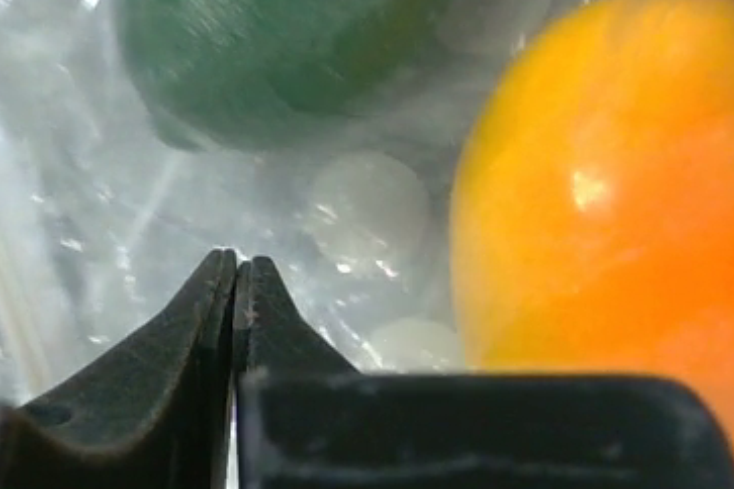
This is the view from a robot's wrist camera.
Input: Suppose the mango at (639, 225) moved straight down the image without any sideways drift. Would it end up in the right half of the frame?
A) yes
B) no
Output: A) yes
Input: Which of the gripper's sides, right or left, faces away from the mango from the wrist camera's view?
A) left
B) right
Output: A) left
